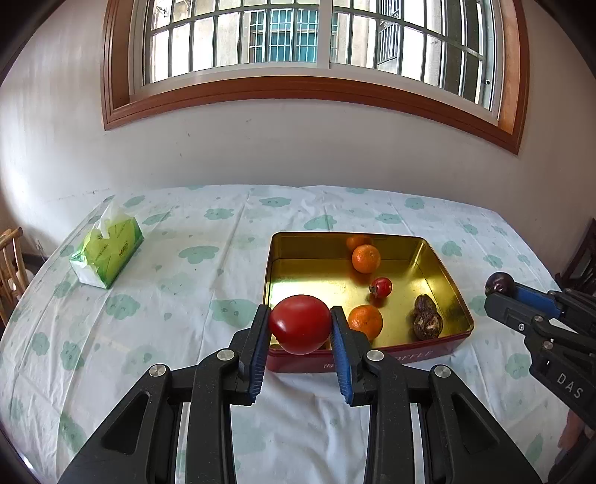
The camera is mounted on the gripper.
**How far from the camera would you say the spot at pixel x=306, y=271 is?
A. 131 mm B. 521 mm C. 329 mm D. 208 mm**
C.

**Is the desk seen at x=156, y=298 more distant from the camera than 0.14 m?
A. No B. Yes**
B.

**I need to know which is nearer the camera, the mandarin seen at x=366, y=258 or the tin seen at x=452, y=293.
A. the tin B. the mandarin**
A.

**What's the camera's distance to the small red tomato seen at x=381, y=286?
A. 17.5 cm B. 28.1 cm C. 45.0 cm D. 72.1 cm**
B.

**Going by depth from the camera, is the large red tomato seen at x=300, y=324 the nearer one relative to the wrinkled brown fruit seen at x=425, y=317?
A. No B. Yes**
B.

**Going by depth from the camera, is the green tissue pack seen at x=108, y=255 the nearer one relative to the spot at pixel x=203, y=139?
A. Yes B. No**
A.

